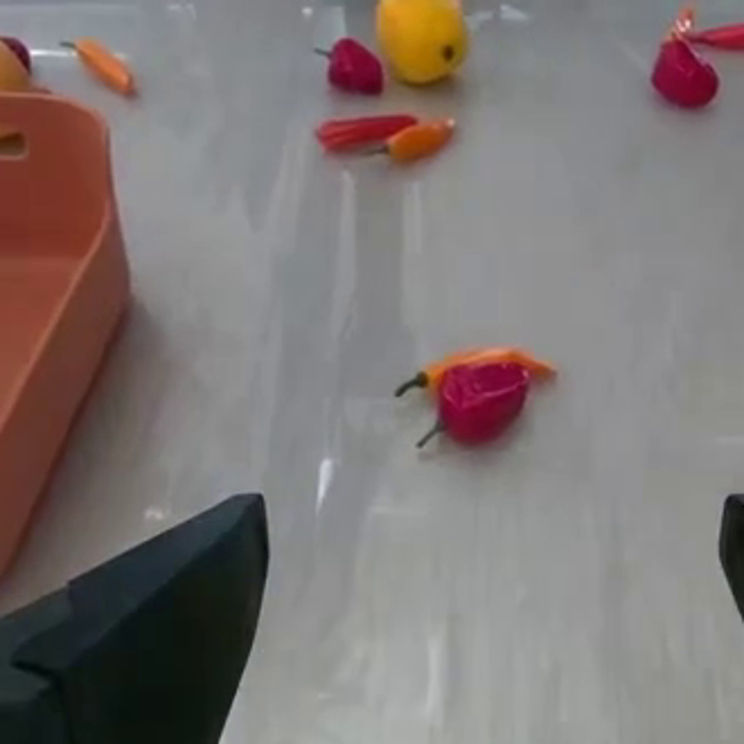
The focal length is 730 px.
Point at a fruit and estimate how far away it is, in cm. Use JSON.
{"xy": [422, 37], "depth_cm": 41.4}
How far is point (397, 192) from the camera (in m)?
0.38
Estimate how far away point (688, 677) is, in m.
0.23
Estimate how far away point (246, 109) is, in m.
0.43
